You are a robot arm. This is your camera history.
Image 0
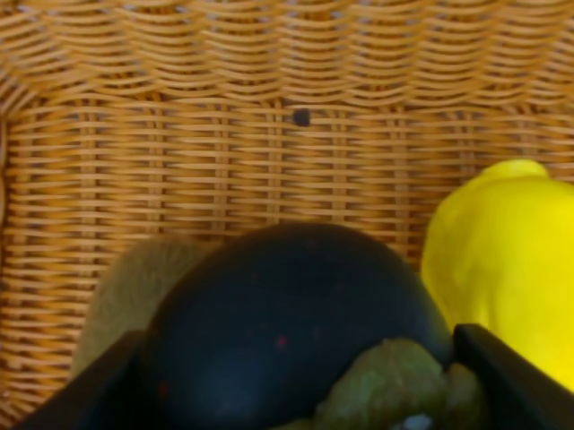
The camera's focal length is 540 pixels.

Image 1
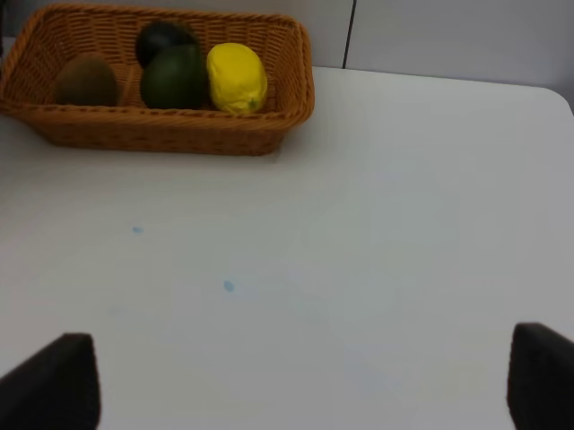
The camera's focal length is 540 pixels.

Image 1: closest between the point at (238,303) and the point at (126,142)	The point at (238,303).
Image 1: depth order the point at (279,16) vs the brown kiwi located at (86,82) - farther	The point at (279,16).
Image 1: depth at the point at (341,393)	39.4 cm.
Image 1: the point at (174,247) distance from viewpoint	47.6 cm.
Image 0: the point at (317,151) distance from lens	21.4 cm.
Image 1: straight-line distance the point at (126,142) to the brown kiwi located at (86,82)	6.7 cm.
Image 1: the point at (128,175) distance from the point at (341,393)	29.4 cm.
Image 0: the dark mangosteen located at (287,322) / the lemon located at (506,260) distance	8.6 cm.
